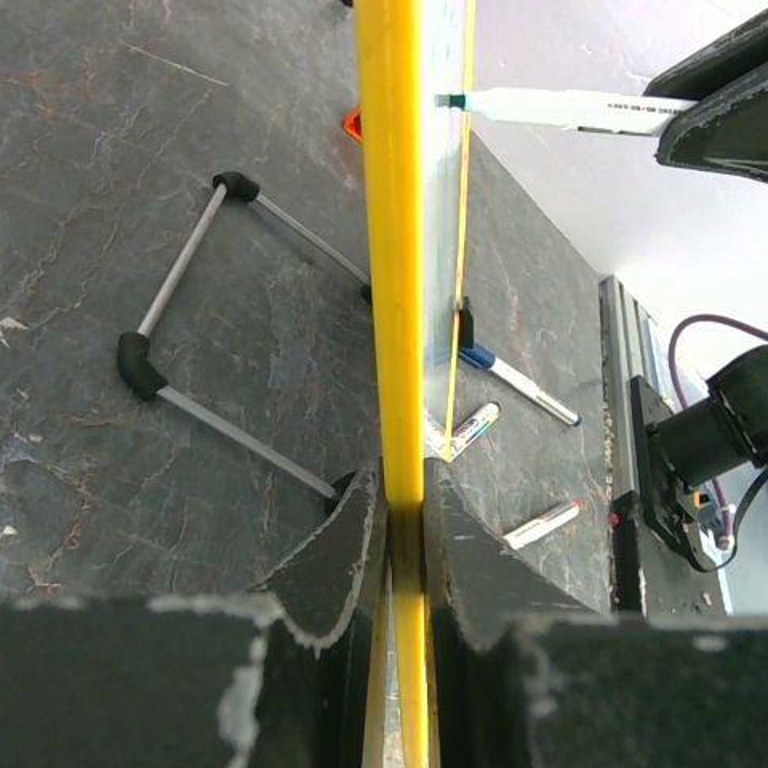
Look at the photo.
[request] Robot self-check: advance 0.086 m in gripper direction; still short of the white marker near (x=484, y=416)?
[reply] Yes
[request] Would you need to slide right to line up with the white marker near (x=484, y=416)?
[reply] Yes
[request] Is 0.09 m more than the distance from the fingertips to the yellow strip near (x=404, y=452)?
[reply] Yes
